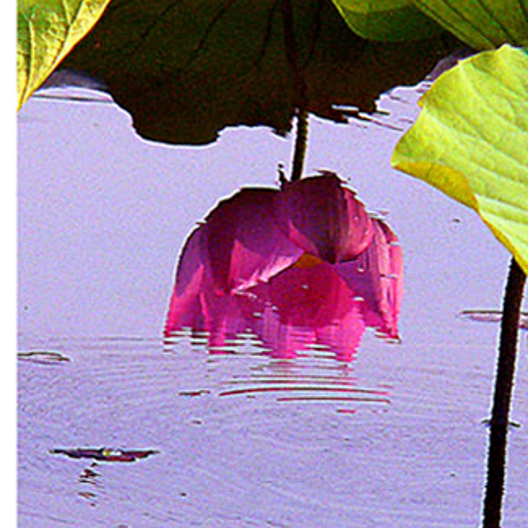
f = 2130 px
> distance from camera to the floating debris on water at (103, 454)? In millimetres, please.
Its depth is about 1720 mm.
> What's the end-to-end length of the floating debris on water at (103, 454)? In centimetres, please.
I make the floating debris on water at (103, 454) about 8.6 cm.
